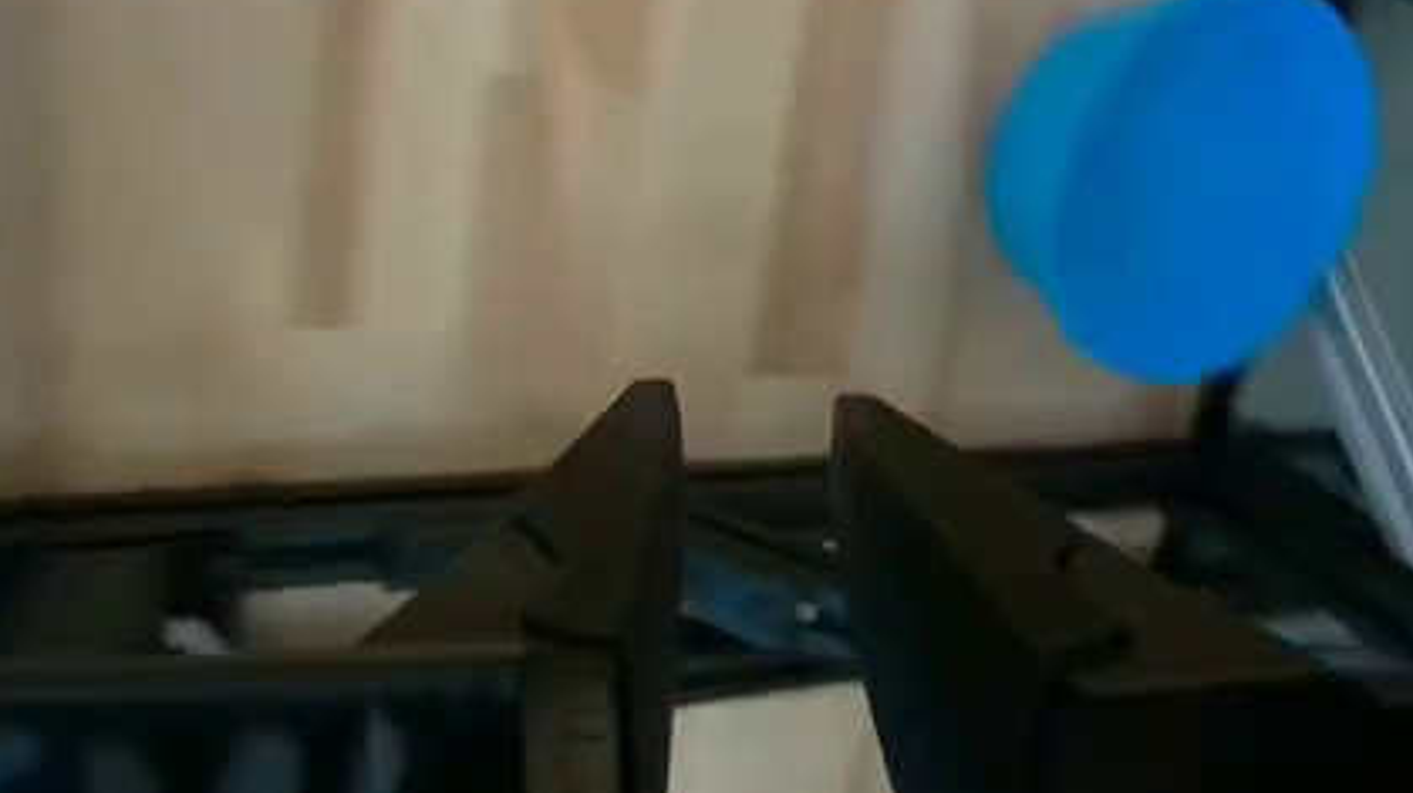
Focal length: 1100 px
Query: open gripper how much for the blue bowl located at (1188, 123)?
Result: 115 mm
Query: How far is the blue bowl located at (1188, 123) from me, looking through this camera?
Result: 343 mm
